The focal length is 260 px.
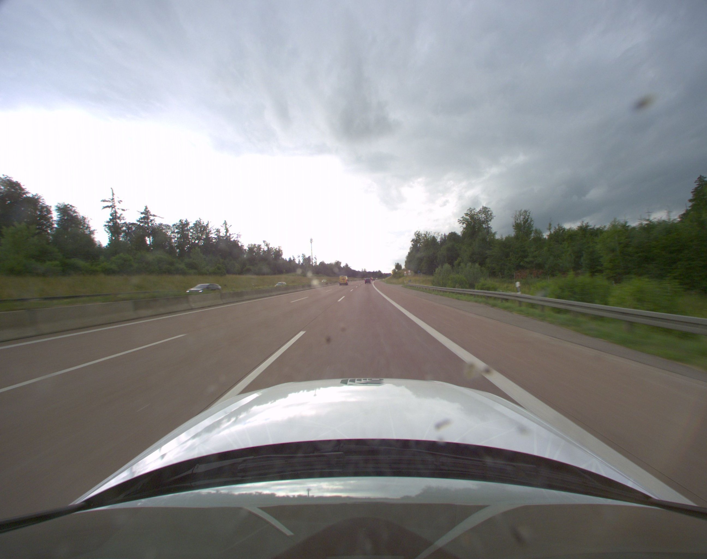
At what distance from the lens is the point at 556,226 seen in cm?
6557

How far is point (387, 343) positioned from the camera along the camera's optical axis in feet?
21.0

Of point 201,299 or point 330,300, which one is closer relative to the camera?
point 201,299

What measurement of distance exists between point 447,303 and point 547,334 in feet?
29.7

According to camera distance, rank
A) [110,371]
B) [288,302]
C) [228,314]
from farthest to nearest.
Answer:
[288,302], [228,314], [110,371]

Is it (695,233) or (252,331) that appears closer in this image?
(252,331)

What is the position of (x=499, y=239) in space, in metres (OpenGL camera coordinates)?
(34.29, 9.22, -64.56)

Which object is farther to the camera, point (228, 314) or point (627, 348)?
point (228, 314)

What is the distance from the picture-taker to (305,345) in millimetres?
6262

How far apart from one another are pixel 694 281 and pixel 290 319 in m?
35.3

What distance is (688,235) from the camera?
24.0 metres

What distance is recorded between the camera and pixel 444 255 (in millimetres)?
76179

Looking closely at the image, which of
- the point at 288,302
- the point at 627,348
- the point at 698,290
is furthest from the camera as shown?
the point at 698,290

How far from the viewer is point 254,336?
24.5 feet

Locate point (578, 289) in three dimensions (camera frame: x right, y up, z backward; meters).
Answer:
(9.34, -0.47, -11.21)

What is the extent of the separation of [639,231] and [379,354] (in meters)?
37.6

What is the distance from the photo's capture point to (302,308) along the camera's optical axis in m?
14.9

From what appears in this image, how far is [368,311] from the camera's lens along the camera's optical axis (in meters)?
12.8

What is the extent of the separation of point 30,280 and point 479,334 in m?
45.0

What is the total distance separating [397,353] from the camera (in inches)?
216

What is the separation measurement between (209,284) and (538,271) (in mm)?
63430

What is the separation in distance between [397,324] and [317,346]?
3648 mm

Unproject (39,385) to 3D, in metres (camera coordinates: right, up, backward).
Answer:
(-4.82, -1.61, -4.01)
